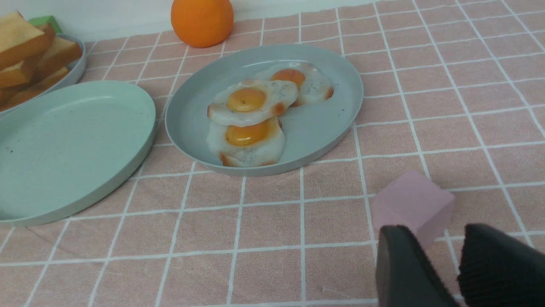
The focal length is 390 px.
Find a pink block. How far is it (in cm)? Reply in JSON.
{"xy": [413, 205], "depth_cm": 23.4}
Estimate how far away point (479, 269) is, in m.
0.11
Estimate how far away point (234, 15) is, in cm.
53.6
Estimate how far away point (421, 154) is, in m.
0.31
